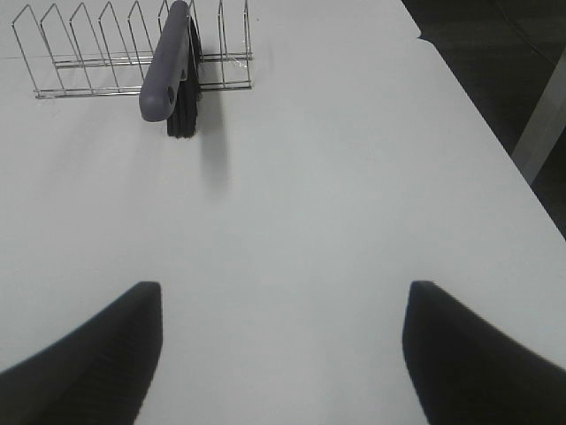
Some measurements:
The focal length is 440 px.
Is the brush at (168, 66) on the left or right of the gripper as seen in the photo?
Left.

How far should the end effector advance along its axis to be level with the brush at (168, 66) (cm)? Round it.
36 cm.

